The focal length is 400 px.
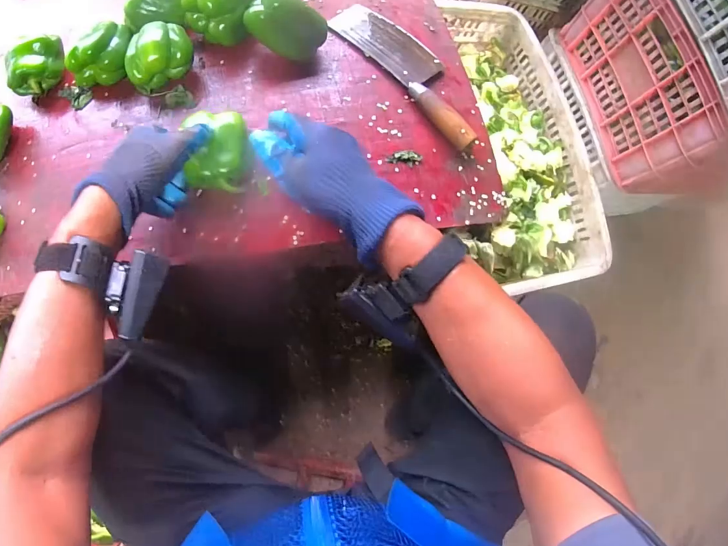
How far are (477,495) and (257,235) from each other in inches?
14.18

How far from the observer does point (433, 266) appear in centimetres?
30.2

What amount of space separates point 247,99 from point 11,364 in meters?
0.382

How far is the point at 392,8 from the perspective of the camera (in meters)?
0.483

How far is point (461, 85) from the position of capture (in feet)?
1.600

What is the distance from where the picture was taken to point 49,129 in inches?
14.87

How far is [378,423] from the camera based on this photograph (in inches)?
30.44

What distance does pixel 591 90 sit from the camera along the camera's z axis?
0.589 metres

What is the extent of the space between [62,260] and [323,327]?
1.909ft

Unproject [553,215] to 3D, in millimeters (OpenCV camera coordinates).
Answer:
(330, -97, 628)

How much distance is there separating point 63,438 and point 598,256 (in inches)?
28.22

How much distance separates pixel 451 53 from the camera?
490 mm

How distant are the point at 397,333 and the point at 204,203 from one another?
0.825ft

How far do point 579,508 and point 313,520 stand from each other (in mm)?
212

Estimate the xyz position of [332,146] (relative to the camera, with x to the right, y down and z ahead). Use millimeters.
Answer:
(-23, -106, 326)

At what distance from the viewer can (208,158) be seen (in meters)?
0.363

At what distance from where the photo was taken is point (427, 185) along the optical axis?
459 mm

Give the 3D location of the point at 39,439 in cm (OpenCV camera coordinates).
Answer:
(-19.1, 10.4, 16.7)
